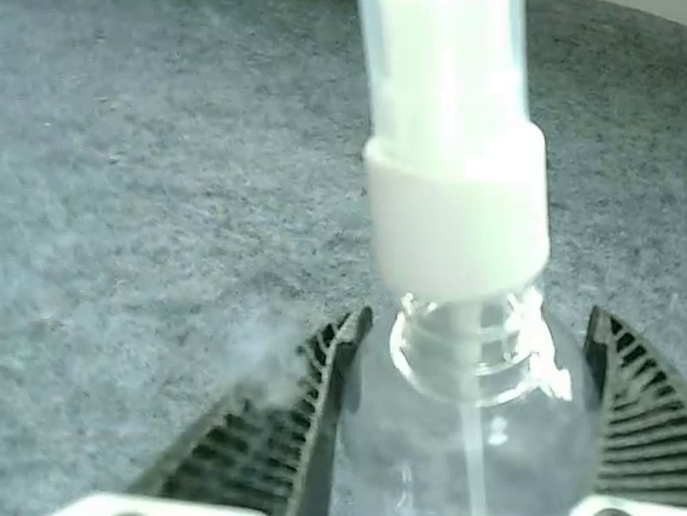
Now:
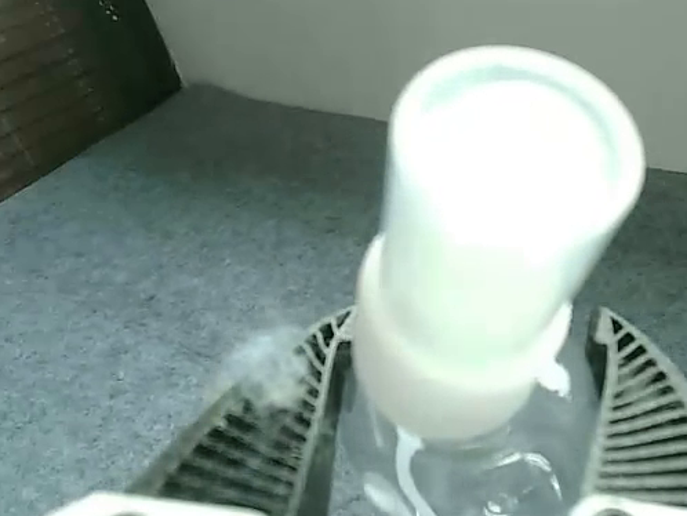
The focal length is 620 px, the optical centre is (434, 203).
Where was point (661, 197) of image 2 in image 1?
[539, 9]
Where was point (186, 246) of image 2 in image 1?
out of view
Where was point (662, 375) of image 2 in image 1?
on the gripper
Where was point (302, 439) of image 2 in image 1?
on the gripper
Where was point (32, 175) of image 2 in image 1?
out of view
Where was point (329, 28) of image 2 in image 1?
out of view
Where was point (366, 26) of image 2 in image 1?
out of view
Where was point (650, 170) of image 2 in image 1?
out of view
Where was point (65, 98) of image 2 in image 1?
out of view
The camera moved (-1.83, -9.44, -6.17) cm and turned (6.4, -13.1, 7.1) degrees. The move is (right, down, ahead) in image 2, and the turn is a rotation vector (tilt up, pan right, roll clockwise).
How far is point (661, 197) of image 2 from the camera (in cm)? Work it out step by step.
Match in image 1: (539, 9)
Lens distortion: small
Without the rotation = (539, 9) rotated by (-6.4, 13.1, -7.1) degrees = (665, 53)
Disparity in y = 53 - 197 = -144 px
Pixels from centre = 53 - 203 = -150 px
Depth = (focal length × move down - pixels from centre × move ahead) / disparity = (620 × (-9.44) - (-150) × (-6.17)) / (-144) = (-5852.8 - 925.5) / (-144) = -6778.3 / (-144) = 47.1 cm
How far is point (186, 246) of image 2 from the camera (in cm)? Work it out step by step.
Match in image 1: out of view, so can't triangulate
Estimated depth ≈ 52.0 cm
